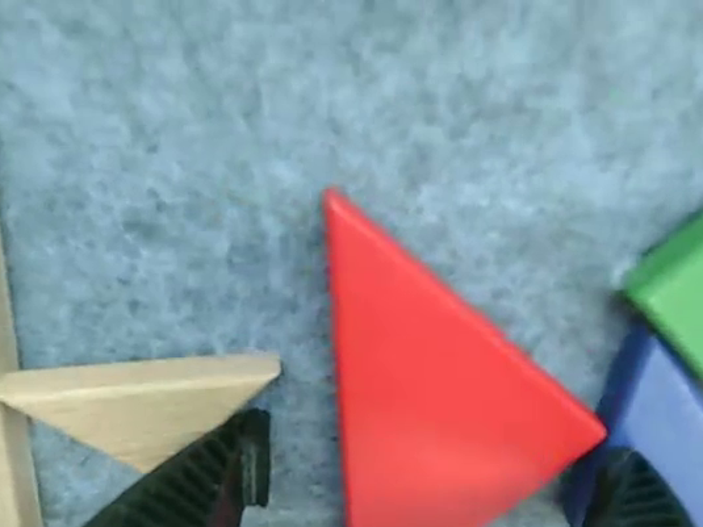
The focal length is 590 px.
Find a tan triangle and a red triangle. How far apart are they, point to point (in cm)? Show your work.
Tan triangle: at (139, 410), depth ≈ 10.6 cm
Red triangle: at (455, 426), depth ≈ 10.5 cm
Gap across the image ≈ 5.6 cm
Depth gap = 10.6 − 10.5 = 0.1 cm
Straight-line distance = √(gap across the image² + depth gap²) = √(5.6² + 0.1²) = 5.6 cm
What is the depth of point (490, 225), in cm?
9.8
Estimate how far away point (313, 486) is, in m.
0.124
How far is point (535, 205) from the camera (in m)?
0.097
